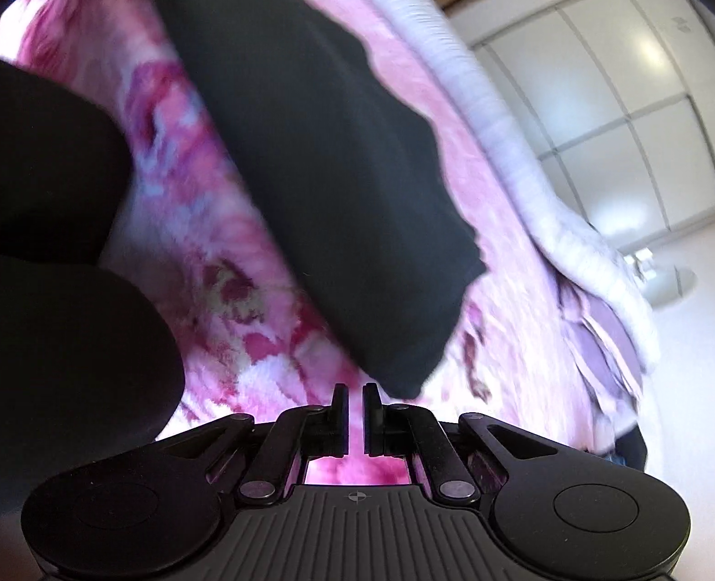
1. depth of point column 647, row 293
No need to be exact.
150cm
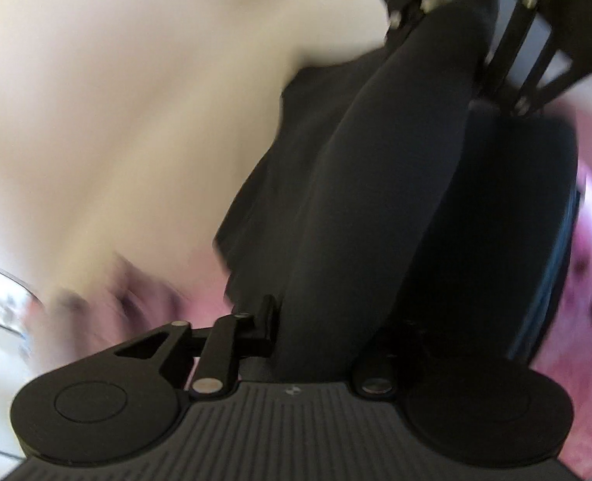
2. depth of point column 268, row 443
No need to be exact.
5cm
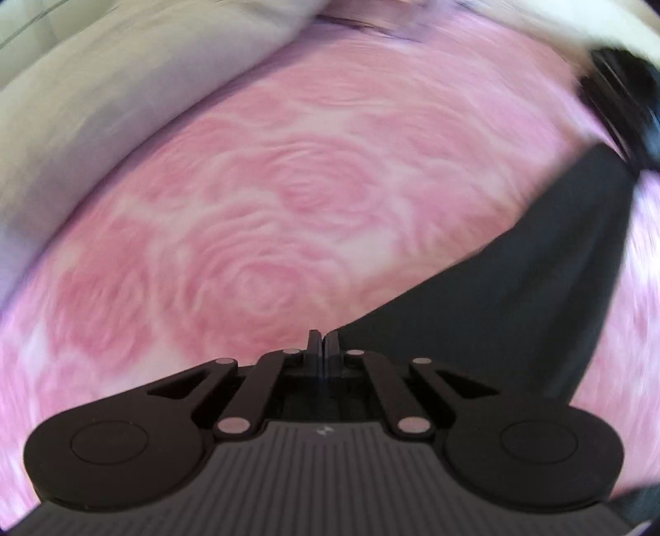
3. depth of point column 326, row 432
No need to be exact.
6cm
